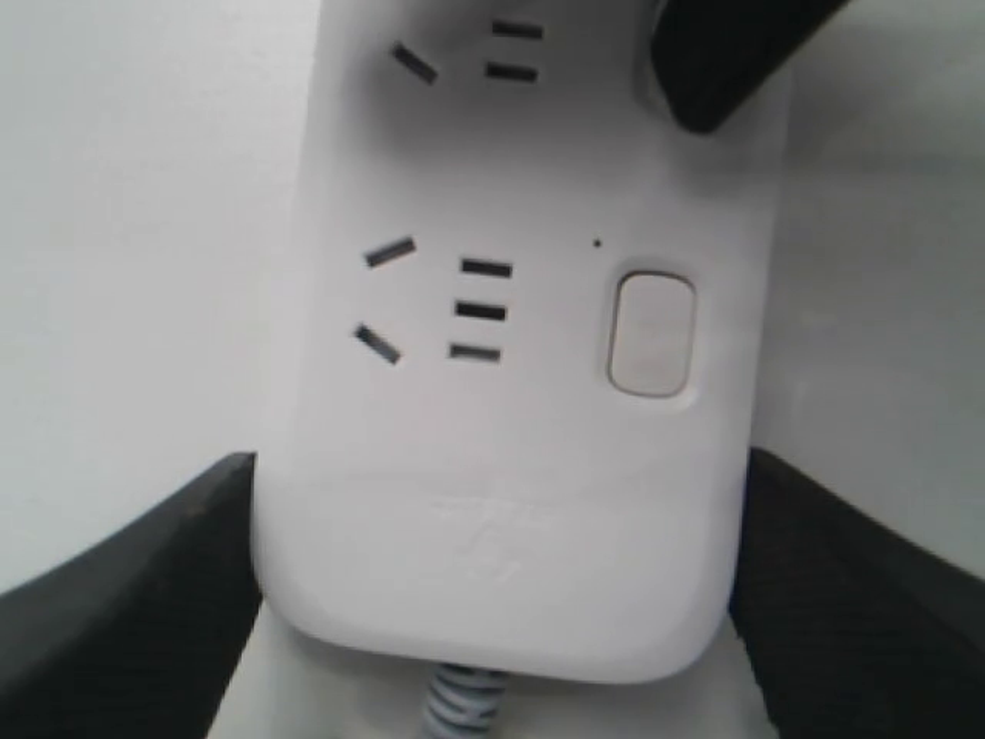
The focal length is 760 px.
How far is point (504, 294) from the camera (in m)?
0.11
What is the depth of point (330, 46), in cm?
11.5
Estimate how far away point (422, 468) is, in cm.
10.8
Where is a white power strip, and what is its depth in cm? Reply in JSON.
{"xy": [500, 473], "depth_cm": 10.9}
